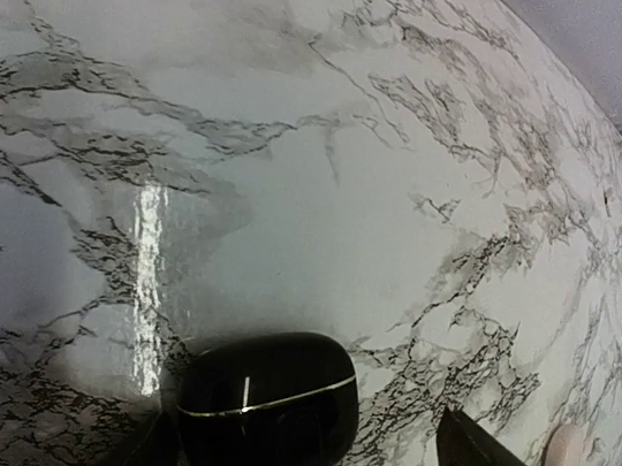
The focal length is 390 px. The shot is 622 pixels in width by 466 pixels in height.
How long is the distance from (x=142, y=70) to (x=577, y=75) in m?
0.577

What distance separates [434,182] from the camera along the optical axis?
0.572ft

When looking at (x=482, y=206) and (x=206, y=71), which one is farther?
(x=482, y=206)

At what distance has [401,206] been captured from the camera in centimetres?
15.8

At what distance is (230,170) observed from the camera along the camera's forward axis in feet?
0.387

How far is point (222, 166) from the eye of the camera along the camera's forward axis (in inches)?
4.60

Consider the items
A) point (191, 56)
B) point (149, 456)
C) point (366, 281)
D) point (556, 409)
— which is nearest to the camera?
point (149, 456)

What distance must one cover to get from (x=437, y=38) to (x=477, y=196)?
95 mm

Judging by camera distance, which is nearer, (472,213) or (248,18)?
(248,18)

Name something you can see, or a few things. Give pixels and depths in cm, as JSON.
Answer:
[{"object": "glossy black pod", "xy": [267, 413], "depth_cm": 8.8}]

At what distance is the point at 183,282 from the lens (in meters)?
0.105

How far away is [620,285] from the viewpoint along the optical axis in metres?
0.385

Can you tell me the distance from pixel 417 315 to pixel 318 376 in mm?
71

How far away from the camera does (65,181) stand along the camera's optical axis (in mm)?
90

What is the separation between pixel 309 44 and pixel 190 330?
0.379 ft

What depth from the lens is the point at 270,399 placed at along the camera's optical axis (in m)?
0.090

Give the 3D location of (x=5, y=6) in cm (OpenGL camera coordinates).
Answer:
(-9.4, 7.1, -8.0)

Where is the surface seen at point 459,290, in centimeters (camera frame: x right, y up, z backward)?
(7.0, -2.7, -17.4)
